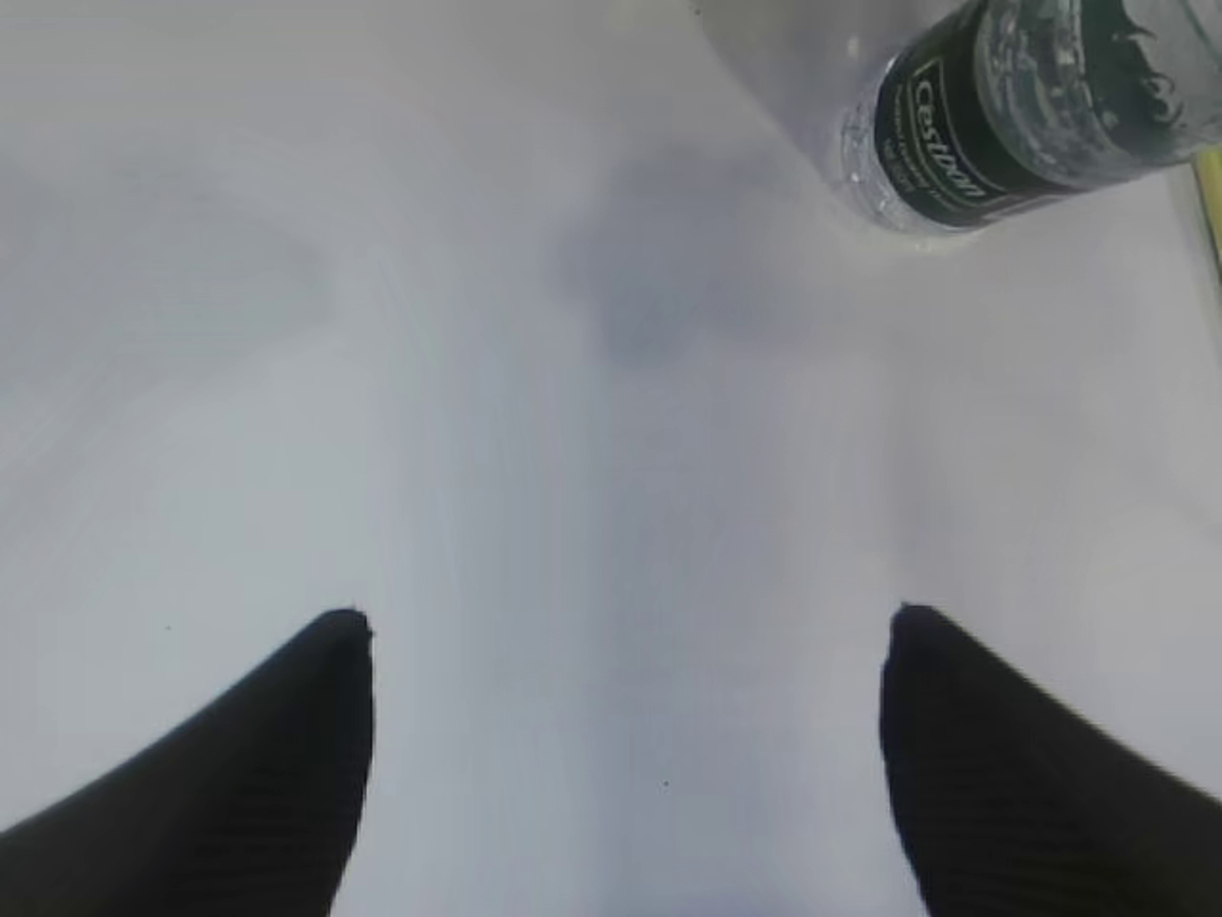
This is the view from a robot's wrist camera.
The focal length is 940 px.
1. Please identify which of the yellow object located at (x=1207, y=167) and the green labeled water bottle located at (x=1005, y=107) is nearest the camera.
the green labeled water bottle
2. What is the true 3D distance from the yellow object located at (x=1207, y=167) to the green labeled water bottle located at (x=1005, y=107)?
approximately 15.7 cm
